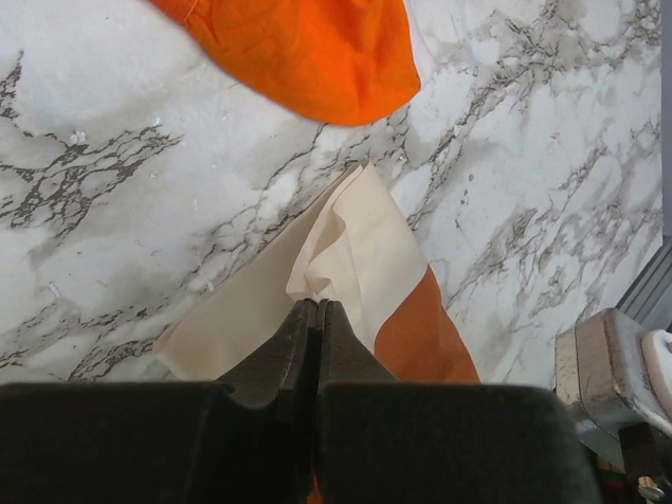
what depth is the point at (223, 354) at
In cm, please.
20.3
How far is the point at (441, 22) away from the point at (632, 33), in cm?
30.0
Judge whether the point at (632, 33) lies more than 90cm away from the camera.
no
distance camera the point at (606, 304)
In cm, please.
49.6
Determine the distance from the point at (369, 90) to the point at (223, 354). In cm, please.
15.8
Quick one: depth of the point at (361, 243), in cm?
23.6
